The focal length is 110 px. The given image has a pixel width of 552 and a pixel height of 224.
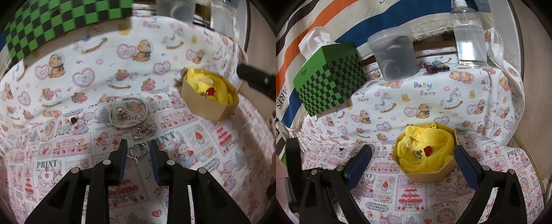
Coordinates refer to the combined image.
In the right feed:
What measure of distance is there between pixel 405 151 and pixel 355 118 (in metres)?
0.14

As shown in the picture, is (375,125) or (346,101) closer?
(346,101)

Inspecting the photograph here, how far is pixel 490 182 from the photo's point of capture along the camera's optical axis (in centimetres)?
4.6

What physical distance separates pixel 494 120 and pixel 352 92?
0.33 metres

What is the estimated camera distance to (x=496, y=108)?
195mm

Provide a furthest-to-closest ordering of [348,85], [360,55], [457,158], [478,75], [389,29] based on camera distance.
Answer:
[360,55] > [348,85] > [478,75] > [389,29] > [457,158]

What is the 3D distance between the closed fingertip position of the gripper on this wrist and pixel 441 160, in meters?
0.07

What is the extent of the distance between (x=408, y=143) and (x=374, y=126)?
9.4 centimetres

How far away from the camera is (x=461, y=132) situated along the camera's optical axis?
239mm

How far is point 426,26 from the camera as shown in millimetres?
170

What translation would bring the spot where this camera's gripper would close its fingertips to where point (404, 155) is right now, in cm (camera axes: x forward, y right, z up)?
(6.5, -1.8, -4.0)

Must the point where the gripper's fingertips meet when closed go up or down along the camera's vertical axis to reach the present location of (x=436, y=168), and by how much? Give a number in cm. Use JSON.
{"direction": "down", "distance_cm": 4.9}

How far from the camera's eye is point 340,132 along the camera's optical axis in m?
0.26

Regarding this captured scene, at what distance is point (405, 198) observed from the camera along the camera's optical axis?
139 mm

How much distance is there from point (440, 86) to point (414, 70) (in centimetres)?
6.7

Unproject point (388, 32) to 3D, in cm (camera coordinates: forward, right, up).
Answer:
(13.9, -4.4, 14.8)

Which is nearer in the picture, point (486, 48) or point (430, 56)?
point (486, 48)

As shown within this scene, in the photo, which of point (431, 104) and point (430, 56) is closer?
point (431, 104)

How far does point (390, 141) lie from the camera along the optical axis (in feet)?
0.85

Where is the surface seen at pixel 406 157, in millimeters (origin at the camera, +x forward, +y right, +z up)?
(193, -13, -80)

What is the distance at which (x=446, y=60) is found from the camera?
23.9 centimetres

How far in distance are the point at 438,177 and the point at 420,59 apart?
26.7 centimetres

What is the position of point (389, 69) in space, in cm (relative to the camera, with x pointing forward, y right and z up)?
(18.5, -4.5, 9.1)

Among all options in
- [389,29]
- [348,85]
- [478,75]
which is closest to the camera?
[389,29]

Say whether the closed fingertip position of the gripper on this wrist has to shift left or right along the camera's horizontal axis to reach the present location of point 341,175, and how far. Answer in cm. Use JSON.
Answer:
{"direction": "left", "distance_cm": 5.3}

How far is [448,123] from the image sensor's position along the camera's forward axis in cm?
23.1

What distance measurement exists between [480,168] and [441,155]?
0.11 meters
